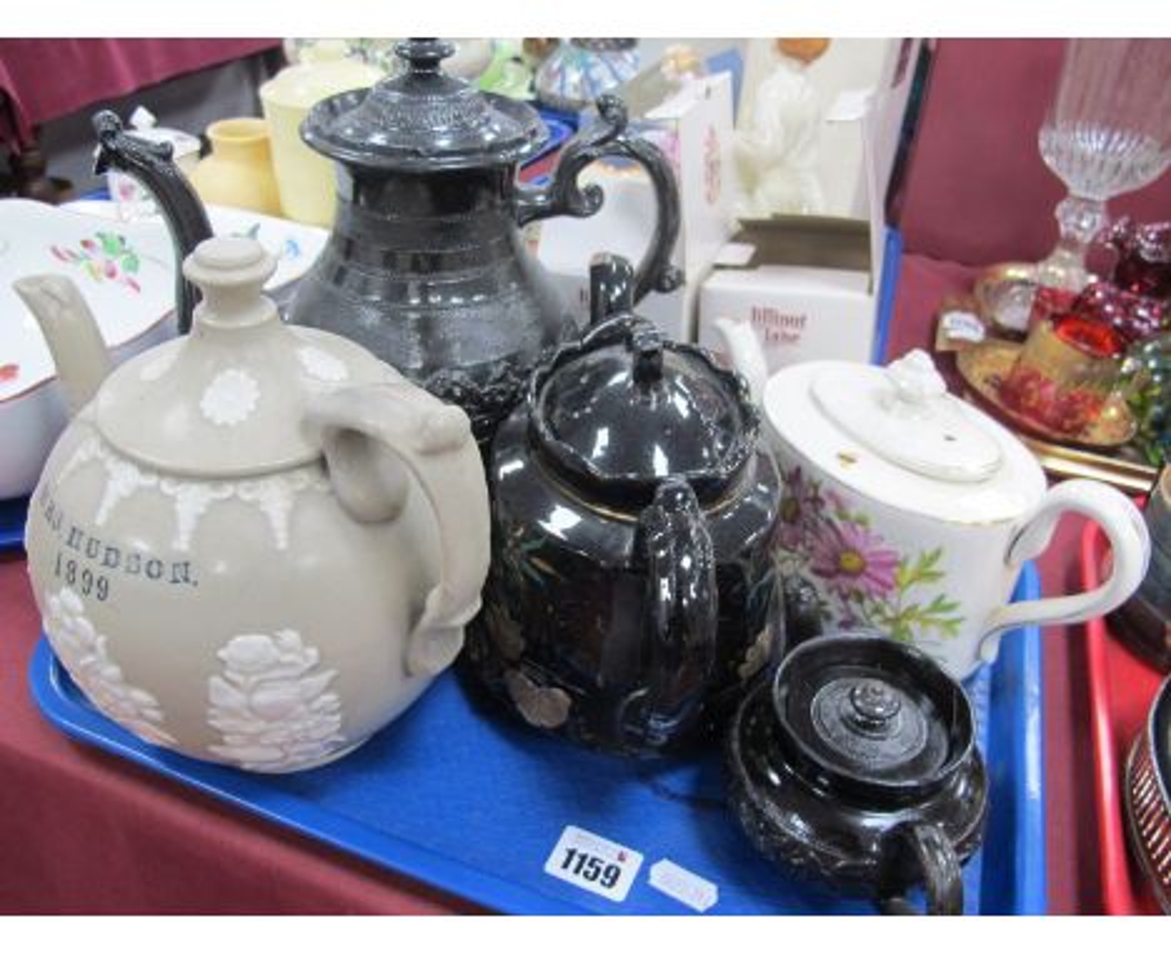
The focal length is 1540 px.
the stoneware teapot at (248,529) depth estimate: 22.1 inches
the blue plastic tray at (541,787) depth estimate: 25.9 inches
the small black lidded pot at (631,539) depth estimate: 23.4 inches
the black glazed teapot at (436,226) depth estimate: 26.3 inches
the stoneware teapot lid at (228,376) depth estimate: 22.5 inches
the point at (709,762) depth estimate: 26.5 inches
